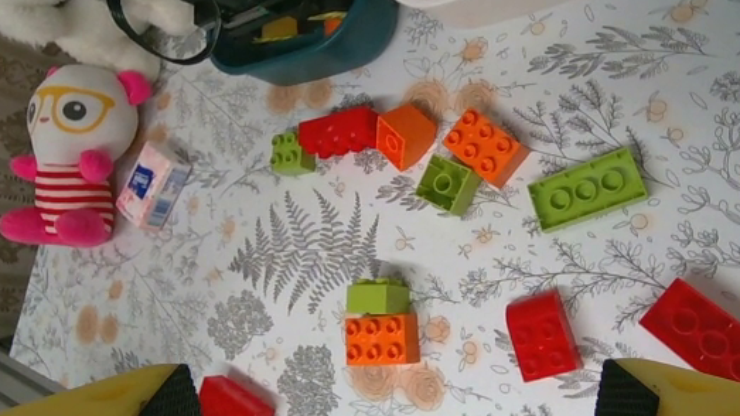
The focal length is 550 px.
Prompt: If this photo were flipped top-to-bottom, would the orange brick at (483, 147) be to the left or right of the green brick at (603, 184)?
Response: left

Prompt: If the image were rotated 180 degrees, which side of the green brick at (603, 184) would the orange brick at (483, 147) be on, right or left?
Response: right

